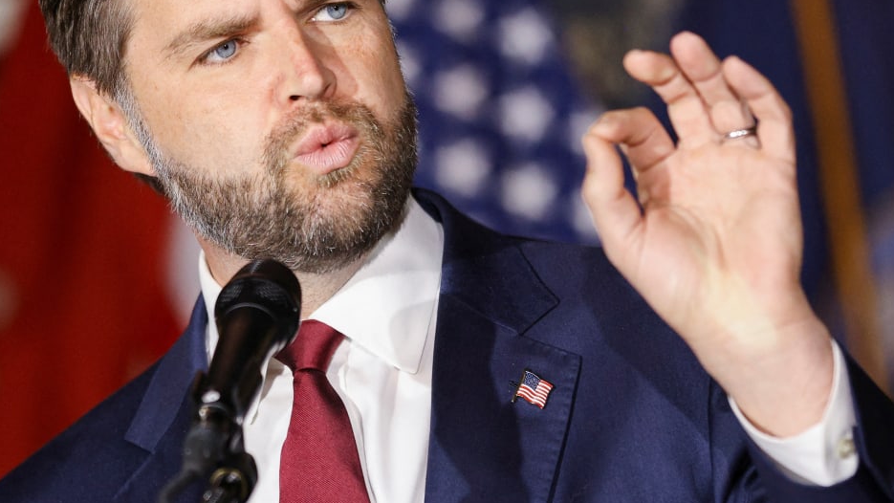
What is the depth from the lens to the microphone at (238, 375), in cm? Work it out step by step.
Edges: (268, 259), (220, 468)
Real span parallel to the image plane ≈ 16.2 cm
Span in the image = √((268 - 220)² + (468 - 259)²) = 214 px
Focal length ≈ 2970 px
Distance = focal length × real span / span in the image = 2970 × 16.2 / 214 = 224.8 cm
